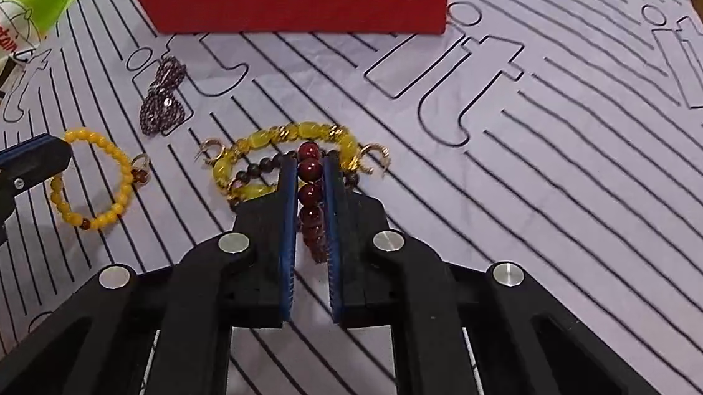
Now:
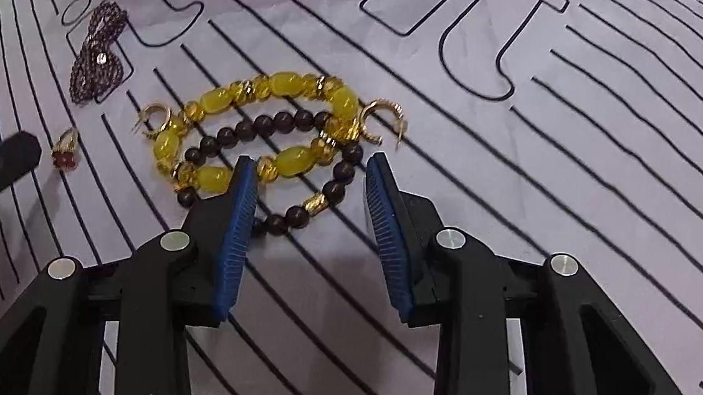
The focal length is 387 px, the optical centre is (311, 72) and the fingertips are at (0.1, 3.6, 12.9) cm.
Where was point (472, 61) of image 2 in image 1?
[440, 118]
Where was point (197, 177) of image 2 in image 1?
[244, 192]
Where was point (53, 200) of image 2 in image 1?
[127, 209]
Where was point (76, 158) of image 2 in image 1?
[147, 176]
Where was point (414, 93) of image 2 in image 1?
[397, 140]
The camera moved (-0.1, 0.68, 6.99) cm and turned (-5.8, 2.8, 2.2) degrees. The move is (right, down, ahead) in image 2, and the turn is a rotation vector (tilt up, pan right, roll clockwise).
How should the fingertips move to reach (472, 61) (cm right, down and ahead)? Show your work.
In image 1: (440, 118)
Lens distortion: small
With the camera's turn undone = (440, 118) rotated by (5.8, -2.8, -2.2) degrees = (419, 74)
Disparity in x = 419 - 472 = -53 px
Pixels from centre = 419 - 311 = 108 px
Depth = (focal length * move right - pixels from centre * move ahead) / disparity = (387 * (-0.1) - 108 * 6.99) / (-53) = (-38.7 - 754.92) / (-53) = -793.62 / (-53) = 15.0 cm
Right of the camera: about 6.6 cm
Down from the camera: about -0.4 cm
Offset = (right, down, depth) - fingertips = (6.6, -0.4, 15.0) - (0.1, 3.6, 12.9) = (6.5, -4.0, 2.1) cm
Between the fingers? no
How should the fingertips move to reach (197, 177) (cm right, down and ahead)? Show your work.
In image 1: (244, 192)
Lens distortion: too large to triangulate
Estimated depth: about 14.5 cm
Right of the camera: about -4.5 cm
Down from the camera: about 4.2 cm
Offset = (right, down, depth) - fingertips = (-4.5, 4.2, 14.5) - (0.1, 3.6, 12.9) = (-4.6, 0.6, 1.6) cm
Between the fingers? maybe
